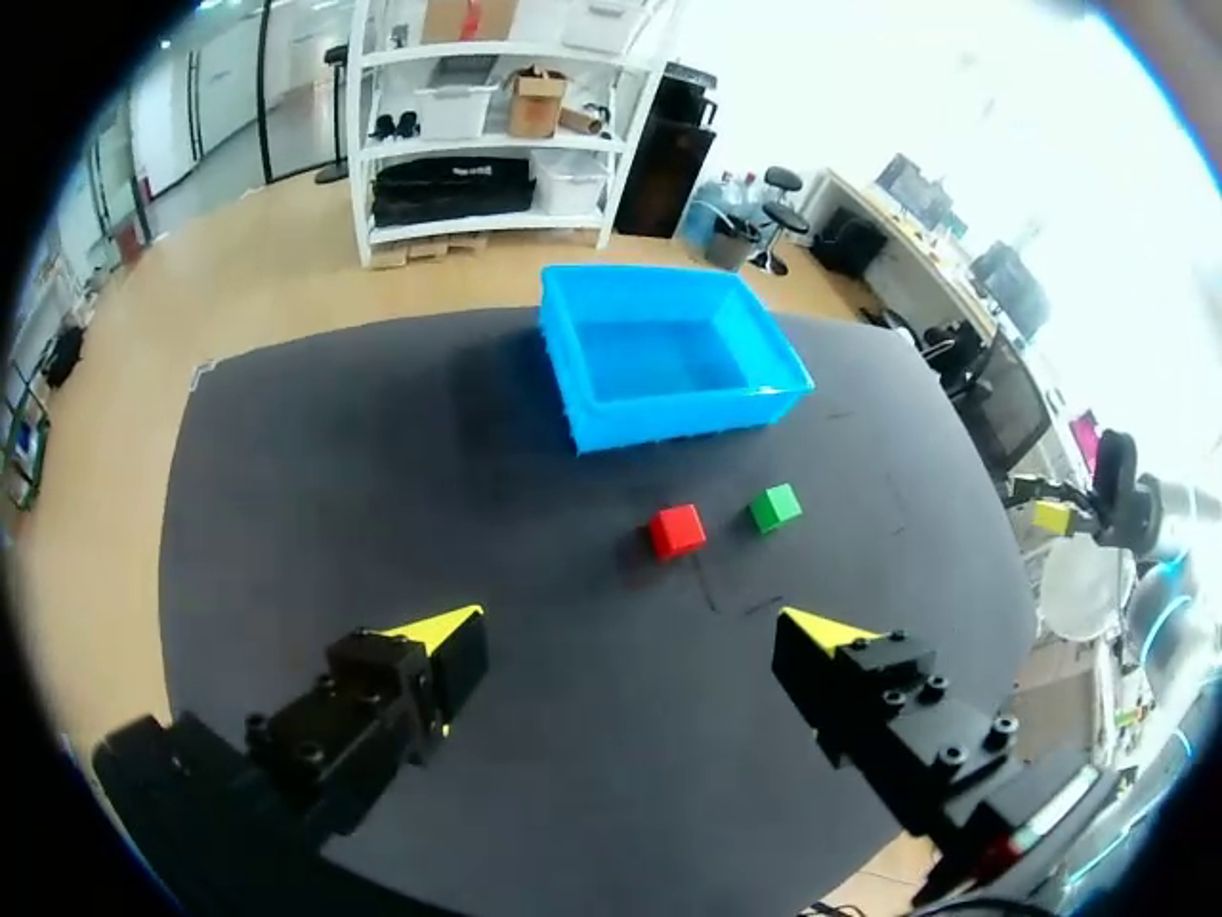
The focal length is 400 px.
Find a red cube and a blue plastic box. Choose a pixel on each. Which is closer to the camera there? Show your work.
Red cube: at (676, 530), depth ≈ 28.7 cm
Blue plastic box: at (663, 352), depth ≈ 40.8 cm
Comparison: 28.7 < 40.8
Answer: red cube
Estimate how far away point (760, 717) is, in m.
0.258
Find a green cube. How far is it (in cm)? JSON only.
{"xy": [774, 507], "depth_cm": 32.0}
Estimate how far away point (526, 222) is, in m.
1.498
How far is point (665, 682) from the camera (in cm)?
25.6
